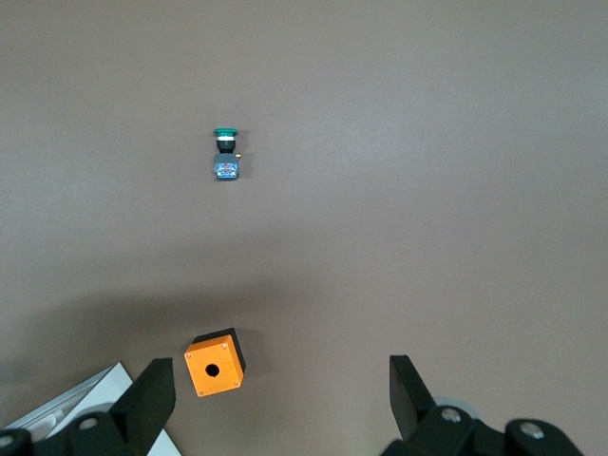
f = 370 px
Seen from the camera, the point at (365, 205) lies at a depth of 613mm.
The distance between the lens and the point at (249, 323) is 639mm.
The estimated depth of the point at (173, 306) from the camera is 633mm.
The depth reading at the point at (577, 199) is 613mm.
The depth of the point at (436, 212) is 616mm.
